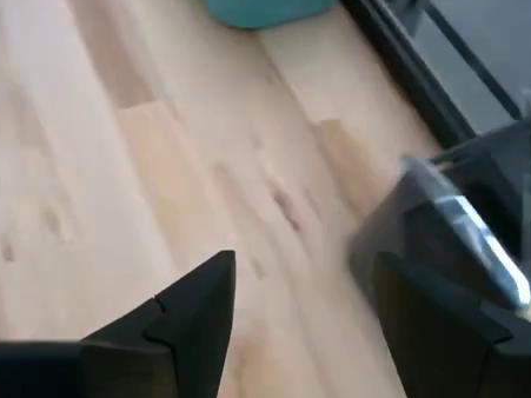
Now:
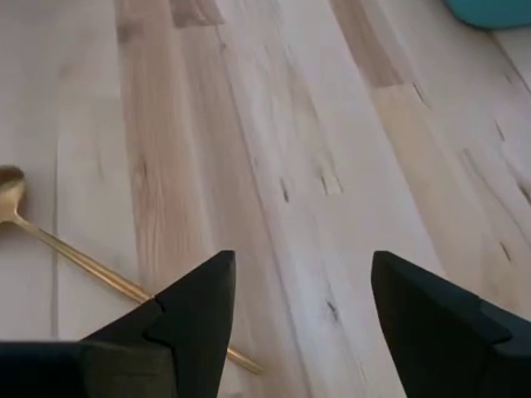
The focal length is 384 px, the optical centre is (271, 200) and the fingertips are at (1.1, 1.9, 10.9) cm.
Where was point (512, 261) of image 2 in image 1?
[262, 278]
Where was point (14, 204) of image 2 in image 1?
out of view
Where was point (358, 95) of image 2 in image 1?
[100, 119]
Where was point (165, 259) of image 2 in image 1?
out of view
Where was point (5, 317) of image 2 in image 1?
out of view
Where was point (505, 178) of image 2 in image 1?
[259, 188]
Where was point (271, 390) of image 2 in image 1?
out of view
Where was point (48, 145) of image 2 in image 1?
out of view
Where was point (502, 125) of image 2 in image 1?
[259, 131]
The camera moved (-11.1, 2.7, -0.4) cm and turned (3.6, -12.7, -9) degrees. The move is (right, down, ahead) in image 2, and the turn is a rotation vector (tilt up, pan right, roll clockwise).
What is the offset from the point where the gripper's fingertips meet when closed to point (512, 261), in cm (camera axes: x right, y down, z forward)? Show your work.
In image 1: (262, 278)
Lens distortion: small
With the camera's turn undone = (262, 278) rotated by (-3.6, 12.7, 9) degrees = (334, 309)
Disparity in x = 334 - 512 = -178 px
Pixels from centre = 334 - 271 = 63 px
Depth = (focal length * move right - pixels from centre * move ahead) / disparity = (384 * (-11.1) - 63 * (-0.4)) / (-178) = (-4262.4 - (-25.2)) / (-178) = -4237.2 / (-178) = 23.8 cm
Right of the camera ~ 15.1 cm
Down from the camera ~ 3.9 cm
Offset = (right, down, depth) - fingertips = (15.1, 3.9, 23.8) - (1.1, 1.9, 10.9) = (14.0, 2.0, 12.9) cm
Would the fingertips close on that exact spot? no
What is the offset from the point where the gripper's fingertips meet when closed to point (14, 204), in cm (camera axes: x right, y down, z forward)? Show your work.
In image 1: out of view, so can't triangulate
Depth ~ 21.6 cm
Right of the camera = (x - centre x) * depth / focal length = (14 - 271) * 21.6 / 384 = -14.5 cm
Down from the camera = (y - centre y) * depth / focal length = (204 - 200) * 21.6 / 384 = 0.2 cm
Offset = (right, down, depth) - fingertips = (-14.5, 0.2, 21.6) - (1.1, 1.9, 10.9) = (-15.6, -1.7, 10.7) cm
Would the fingertips close on that exact spot? no
